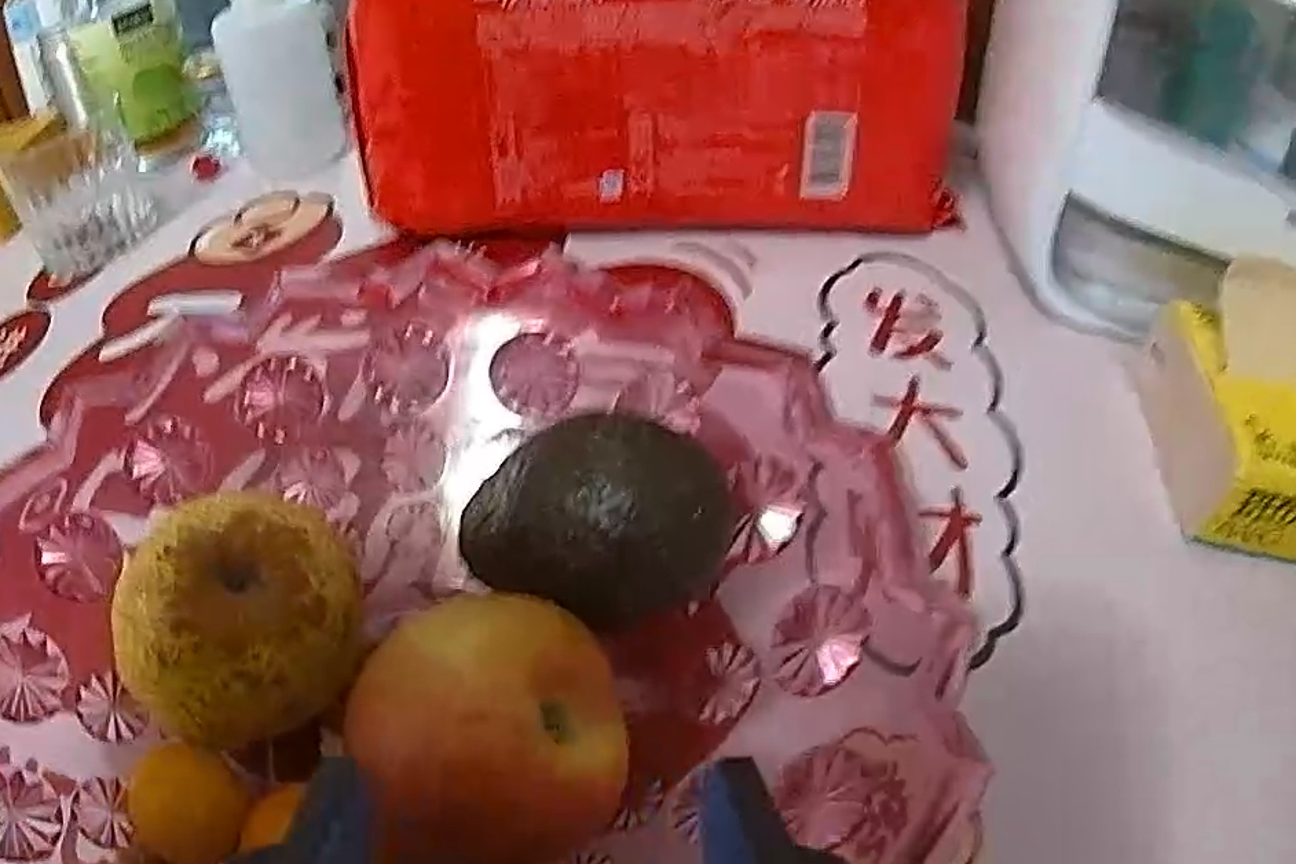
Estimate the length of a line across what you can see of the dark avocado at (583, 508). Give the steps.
Physical size ≈ 6.3 cm
Edges: (494, 471), (721, 566)
Size in the image = √((721 - 494)² + (566 - 471)²) = 246 px
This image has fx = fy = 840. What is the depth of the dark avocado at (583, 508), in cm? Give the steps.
Depth = focal length · physical size / size in the image = 840 · 6.3 / 246 = 21.5 cm
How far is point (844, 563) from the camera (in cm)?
20.1
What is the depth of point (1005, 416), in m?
0.296
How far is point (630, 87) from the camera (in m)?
0.312
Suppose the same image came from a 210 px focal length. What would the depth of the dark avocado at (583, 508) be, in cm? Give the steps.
Depth = focal length · physical size / size in the image = 210 · 6.3 / 246 = 5.4 cm
